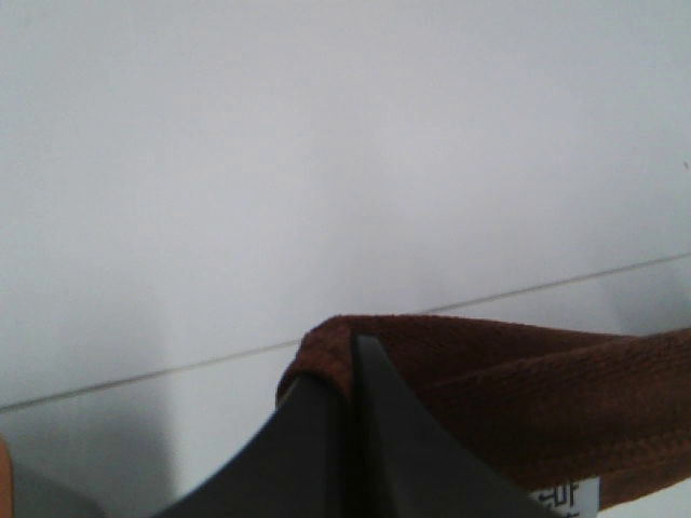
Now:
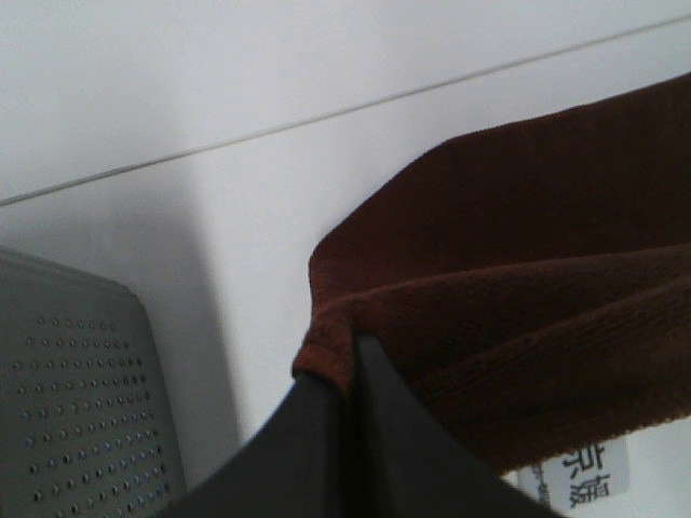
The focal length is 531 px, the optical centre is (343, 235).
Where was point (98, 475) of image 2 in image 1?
out of view
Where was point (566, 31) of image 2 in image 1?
[478, 306]
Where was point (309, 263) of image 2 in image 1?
hidden
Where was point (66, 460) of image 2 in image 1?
out of view
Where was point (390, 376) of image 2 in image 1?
on the gripper
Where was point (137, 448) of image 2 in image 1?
out of view
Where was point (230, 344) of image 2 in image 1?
out of view
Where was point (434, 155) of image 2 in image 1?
hidden
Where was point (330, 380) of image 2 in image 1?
on the gripper
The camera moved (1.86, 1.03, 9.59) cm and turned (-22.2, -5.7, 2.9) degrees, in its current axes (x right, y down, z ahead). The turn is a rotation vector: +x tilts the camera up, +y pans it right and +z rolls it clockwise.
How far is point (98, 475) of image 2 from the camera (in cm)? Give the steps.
Same point in image 1: out of view, so can't triangulate
Depth ~ 24.3 cm
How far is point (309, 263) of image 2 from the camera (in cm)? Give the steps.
Same point in image 1: hidden, so can't triangulate
Depth ~ 35.2 cm
